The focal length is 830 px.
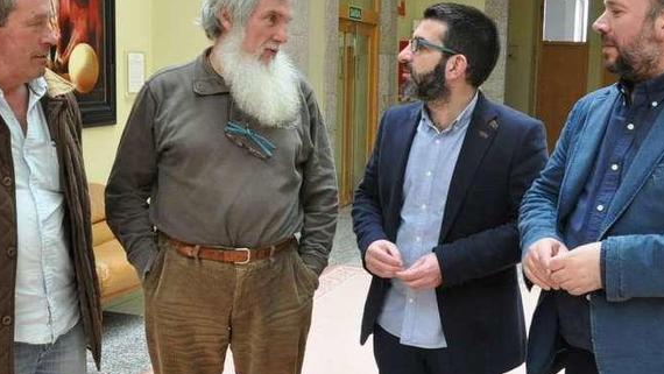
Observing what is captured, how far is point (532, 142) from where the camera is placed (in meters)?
2.25

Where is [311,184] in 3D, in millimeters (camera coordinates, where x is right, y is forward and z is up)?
(-62, 2482, 7)

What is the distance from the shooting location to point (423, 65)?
226 cm

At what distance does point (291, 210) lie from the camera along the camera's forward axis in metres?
2.35

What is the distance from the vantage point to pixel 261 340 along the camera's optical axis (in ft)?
7.55

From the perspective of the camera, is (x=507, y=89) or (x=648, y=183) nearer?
(x=648, y=183)

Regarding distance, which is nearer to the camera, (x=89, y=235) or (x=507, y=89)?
(x=89, y=235)

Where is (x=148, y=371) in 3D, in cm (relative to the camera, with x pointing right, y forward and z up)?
(-92, 412, -92)

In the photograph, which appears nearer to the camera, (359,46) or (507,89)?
(359,46)

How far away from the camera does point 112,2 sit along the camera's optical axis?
19.1 ft

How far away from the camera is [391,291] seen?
2377mm

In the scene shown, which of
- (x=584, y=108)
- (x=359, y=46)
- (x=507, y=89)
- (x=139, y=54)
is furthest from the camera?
(x=507, y=89)

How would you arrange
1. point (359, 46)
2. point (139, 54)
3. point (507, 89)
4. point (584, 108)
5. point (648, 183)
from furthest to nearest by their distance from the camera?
point (507, 89), point (359, 46), point (139, 54), point (584, 108), point (648, 183)

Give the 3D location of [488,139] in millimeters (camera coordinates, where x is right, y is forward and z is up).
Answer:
(420, 2235, 128)

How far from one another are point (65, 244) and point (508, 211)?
1.18 m

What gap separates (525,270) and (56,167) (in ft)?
3.79

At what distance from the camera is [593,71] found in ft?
43.6

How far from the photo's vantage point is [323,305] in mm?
5518

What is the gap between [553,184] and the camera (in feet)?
6.81

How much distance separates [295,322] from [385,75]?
7.75 meters

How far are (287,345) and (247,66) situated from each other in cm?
79

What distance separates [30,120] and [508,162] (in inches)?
48.4

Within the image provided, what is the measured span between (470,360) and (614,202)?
2.18 ft
